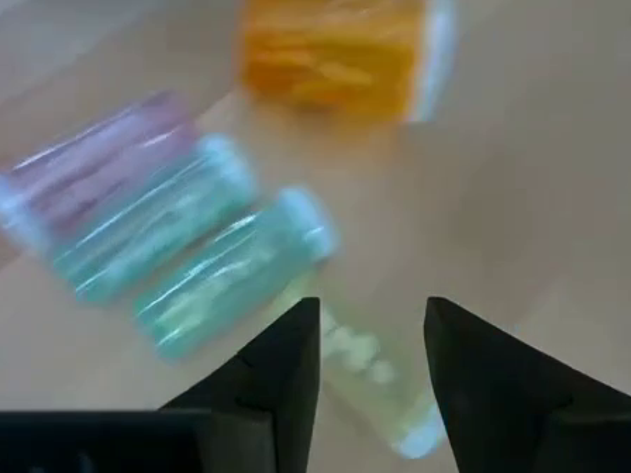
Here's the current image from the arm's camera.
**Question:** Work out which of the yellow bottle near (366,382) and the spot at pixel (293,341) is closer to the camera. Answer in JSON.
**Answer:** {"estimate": "spot at pixel (293,341)"}

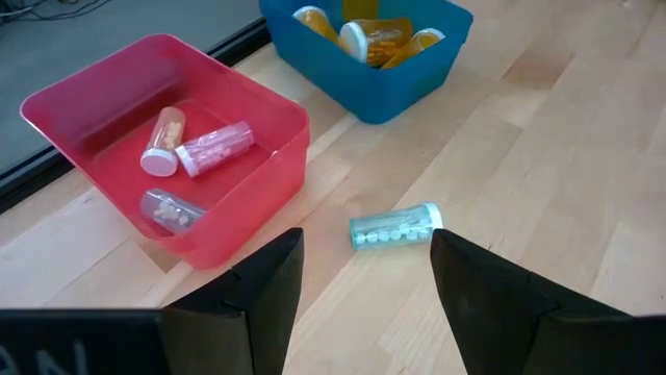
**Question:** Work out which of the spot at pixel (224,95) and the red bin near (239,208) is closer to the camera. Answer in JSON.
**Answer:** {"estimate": "red bin near (239,208)"}

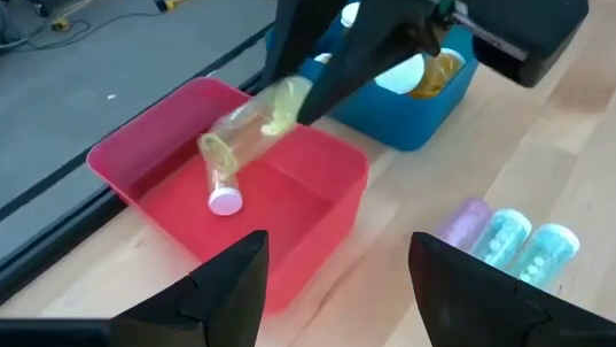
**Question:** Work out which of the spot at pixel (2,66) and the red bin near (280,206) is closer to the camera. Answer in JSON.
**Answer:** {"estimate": "red bin near (280,206)"}

